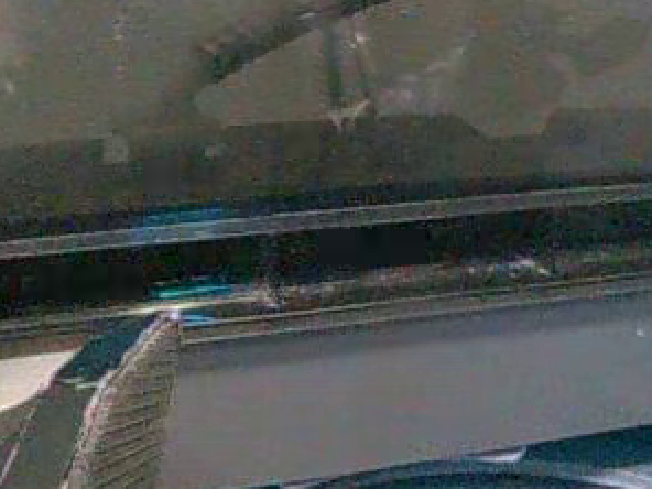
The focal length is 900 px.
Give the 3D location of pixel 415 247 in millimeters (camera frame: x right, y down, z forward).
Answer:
(33, 1, 327)

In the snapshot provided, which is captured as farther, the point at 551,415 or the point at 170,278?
the point at 551,415

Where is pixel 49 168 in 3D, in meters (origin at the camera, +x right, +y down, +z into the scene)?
(-0.091, -0.025, 0.295)

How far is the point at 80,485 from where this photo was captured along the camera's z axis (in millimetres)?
78

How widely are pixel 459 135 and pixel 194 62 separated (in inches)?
3.94

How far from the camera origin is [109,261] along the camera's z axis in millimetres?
299

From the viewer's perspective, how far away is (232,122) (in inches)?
12.08

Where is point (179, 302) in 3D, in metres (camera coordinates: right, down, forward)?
(-0.050, 0.020, 0.307)

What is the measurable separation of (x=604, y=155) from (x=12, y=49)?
21.7 centimetres

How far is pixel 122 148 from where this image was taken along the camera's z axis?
30.0 centimetres

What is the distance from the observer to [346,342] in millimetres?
320

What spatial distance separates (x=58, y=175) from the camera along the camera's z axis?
0.975 ft

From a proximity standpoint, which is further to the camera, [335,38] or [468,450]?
[468,450]

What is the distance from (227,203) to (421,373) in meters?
0.095

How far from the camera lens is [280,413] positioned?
32.5cm

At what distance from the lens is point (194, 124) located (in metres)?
0.304

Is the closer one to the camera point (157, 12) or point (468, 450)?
point (157, 12)

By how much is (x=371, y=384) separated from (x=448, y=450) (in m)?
0.050

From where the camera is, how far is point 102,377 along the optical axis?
0.089 m

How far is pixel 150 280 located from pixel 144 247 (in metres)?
0.013
